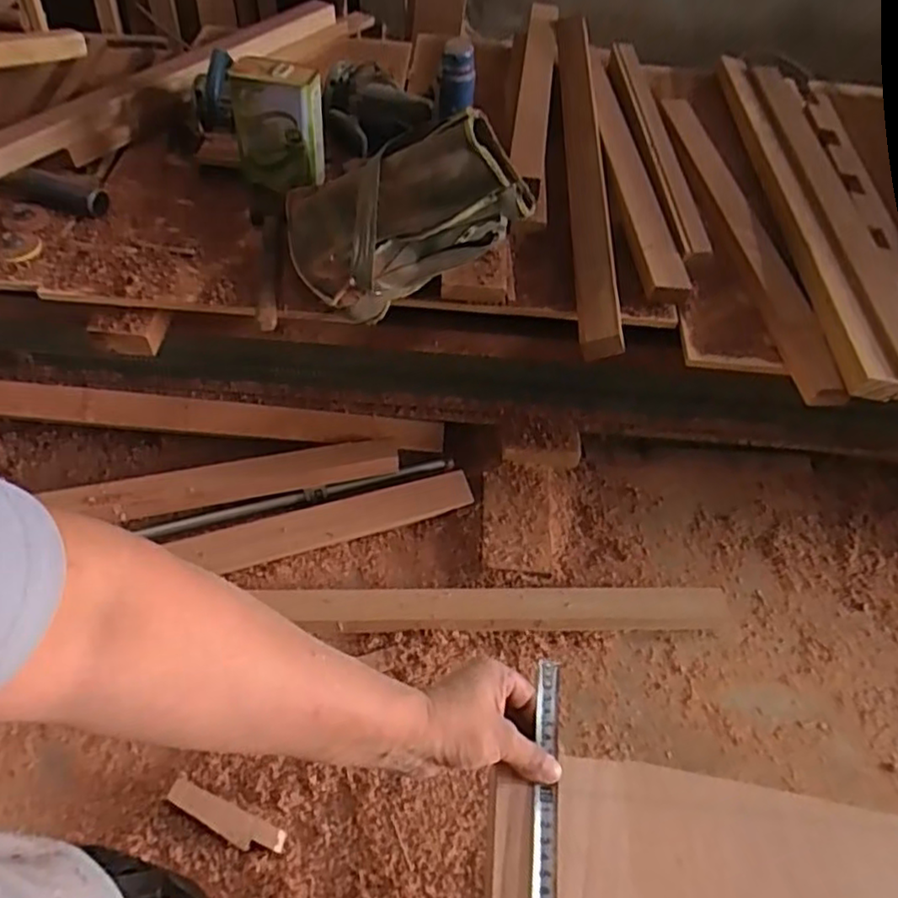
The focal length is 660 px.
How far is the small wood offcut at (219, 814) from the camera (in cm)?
116.1
